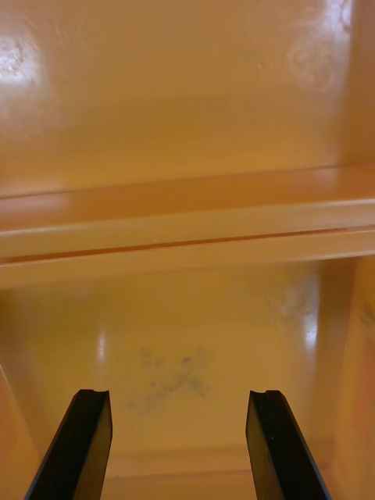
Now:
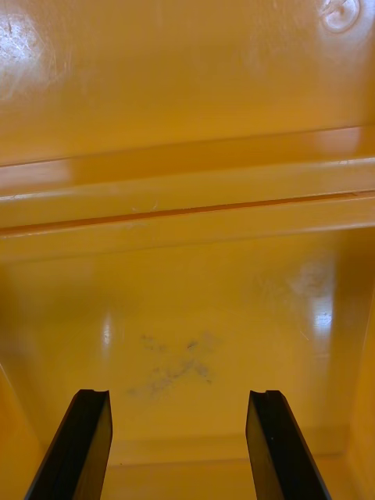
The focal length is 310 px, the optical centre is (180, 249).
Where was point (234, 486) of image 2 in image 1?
[226, 497]
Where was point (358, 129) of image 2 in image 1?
[334, 169]
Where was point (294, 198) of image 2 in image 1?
[276, 234]
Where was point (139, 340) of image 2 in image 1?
[137, 355]
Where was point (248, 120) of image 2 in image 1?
[238, 160]
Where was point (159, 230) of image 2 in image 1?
[161, 260]
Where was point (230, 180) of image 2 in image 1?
[222, 219]
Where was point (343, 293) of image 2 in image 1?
[325, 312]
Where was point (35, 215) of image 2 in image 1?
[53, 246]
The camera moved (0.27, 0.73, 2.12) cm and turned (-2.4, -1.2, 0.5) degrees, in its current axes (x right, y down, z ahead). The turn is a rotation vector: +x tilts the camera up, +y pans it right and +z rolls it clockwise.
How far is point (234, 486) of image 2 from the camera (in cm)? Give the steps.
In image 1: (226, 497)
Lens distortion: too large to triangulate
Depth ≈ 29.7 cm
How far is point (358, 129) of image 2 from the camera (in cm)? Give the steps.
In image 1: (334, 169)
Lens distortion: small
Corrected for the turn = (334, 169) rotated by (2.4, 1.2, -0.5) degrees = (343, 153)
Parallax in y = 153 − 129 = 24 px
Pixels from centre = 153 − 249 = -96 px
Depth = (focal length × move down − pixels from centre × move ahead) ÷ parallax = (310 × 0.73 − (-96) × 2.12) ÷ 24 = (226.3 − (-203.52)) ÷ 24 = 429.82 ÷ 24 = 17.9 cm
